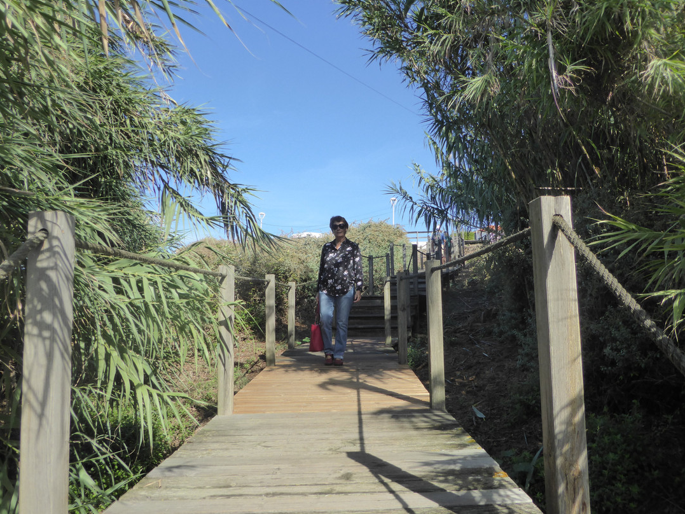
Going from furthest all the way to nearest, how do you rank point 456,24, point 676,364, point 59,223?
1. point 456,24
2. point 59,223
3. point 676,364

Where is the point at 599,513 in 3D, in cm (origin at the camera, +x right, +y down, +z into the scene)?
(184, 183, 350)

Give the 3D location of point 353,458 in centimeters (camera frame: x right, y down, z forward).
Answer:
(5, 97, 235)

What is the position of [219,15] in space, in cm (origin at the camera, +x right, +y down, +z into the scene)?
(-54, -105, 214)

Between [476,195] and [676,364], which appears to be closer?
[676,364]

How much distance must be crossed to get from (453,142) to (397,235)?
17.2m

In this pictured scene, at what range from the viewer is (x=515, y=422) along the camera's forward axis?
5055mm

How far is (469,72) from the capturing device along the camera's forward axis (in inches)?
257

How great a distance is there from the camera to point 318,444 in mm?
2601

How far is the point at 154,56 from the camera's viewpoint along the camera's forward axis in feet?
9.51

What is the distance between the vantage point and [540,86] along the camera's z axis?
4400 millimetres

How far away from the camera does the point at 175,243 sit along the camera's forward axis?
15.9 feet

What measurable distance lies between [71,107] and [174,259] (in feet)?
4.95

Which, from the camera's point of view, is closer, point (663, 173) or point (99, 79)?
point (663, 173)

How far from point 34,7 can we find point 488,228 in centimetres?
768

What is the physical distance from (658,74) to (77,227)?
410 centimetres

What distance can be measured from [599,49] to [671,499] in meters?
3.51

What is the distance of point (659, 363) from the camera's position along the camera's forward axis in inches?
164

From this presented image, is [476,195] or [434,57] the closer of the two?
[434,57]

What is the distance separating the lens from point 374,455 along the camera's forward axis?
2377 mm

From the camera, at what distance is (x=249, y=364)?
7.44 metres

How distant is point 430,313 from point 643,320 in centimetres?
191

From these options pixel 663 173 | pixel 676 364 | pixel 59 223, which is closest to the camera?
pixel 676 364
